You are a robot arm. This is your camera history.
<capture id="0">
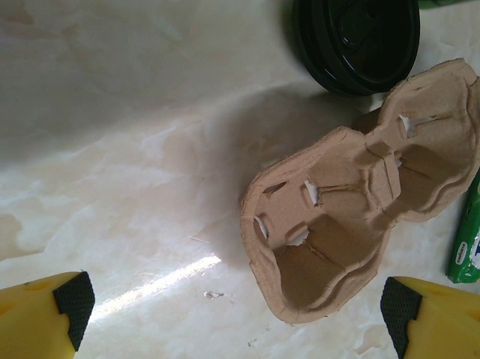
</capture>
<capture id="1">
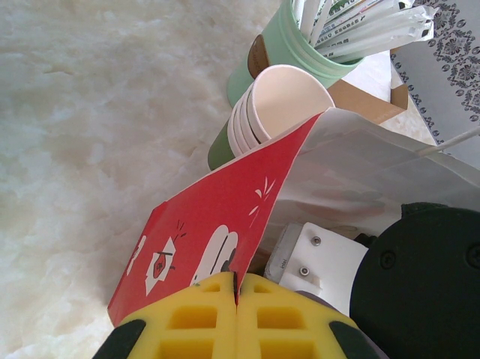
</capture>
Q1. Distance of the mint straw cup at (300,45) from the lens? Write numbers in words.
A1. twenty-eight centimetres

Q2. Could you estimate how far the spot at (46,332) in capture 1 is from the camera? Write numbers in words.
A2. twenty-seven centimetres

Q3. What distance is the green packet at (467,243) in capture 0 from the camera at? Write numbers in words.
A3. twenty-nine centimetres

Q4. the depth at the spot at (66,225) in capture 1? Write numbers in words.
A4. thirty centimetres

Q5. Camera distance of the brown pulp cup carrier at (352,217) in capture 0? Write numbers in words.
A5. twenty centimetres

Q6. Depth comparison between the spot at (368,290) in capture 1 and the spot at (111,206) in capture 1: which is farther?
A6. the spot at (111,206) in capture 1

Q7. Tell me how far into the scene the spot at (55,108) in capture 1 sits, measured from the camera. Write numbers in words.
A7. thirty-two centimetres

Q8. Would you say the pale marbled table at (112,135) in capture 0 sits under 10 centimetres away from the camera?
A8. no

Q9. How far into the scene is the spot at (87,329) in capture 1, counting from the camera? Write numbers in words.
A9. twenty-eight centimetres

